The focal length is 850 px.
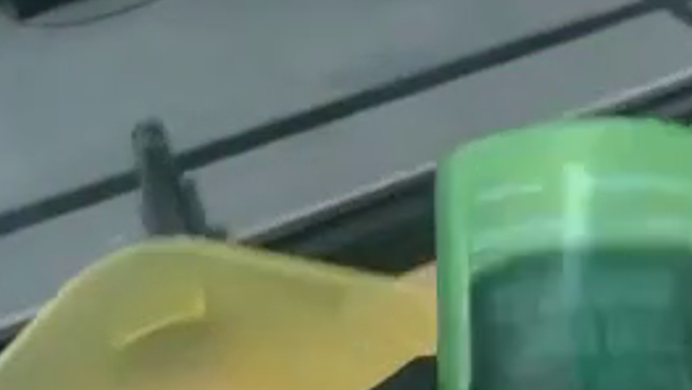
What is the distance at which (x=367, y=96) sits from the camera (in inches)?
84.53

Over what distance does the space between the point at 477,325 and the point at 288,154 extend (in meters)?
1.92

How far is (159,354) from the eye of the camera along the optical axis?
19.5 centimetres

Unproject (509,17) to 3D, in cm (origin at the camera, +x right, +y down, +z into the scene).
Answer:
(45.3, -49.1, 233.6)

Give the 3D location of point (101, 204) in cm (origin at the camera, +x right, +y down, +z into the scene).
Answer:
(-51.3, 2.3, 199.6)

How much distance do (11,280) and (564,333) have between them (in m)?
1.89

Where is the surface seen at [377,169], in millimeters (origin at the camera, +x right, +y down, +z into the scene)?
(77, -54, 1910)

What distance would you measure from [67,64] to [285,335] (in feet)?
8.20

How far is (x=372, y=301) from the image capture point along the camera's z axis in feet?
0.56

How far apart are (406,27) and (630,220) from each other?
2347mm

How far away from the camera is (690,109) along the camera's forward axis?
28.8 cm

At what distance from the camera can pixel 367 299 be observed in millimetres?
172

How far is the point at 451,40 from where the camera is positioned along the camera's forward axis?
2.29m

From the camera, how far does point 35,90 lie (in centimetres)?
245.0

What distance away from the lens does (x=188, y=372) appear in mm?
196

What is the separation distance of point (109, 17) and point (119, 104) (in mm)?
516

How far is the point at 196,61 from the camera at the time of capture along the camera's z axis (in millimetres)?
2425

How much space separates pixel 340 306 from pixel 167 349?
43 mm
